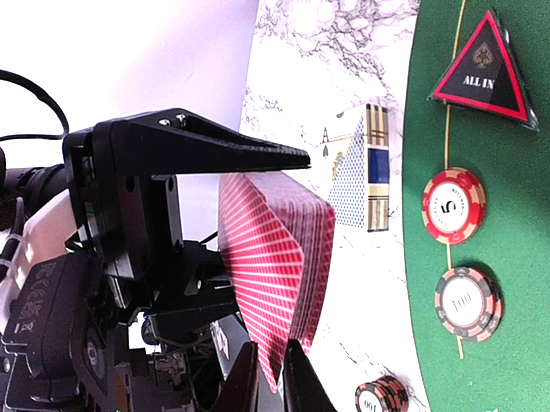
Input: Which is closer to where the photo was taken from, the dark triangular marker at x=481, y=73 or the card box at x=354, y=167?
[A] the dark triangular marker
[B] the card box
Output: A
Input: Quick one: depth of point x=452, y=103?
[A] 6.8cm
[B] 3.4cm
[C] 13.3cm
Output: C
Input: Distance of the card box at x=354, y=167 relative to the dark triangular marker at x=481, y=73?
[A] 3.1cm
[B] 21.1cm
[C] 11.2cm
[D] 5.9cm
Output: C
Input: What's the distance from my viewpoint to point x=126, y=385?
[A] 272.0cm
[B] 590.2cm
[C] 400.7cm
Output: A
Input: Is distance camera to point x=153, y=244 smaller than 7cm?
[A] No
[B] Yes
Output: A
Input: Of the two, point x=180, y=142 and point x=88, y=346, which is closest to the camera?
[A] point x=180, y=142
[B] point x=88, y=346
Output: B
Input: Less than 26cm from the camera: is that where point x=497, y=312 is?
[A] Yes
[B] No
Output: A
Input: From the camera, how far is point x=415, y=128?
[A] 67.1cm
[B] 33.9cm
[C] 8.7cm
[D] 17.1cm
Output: D
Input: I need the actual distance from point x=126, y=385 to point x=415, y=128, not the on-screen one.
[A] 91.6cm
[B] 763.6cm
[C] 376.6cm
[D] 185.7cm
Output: C
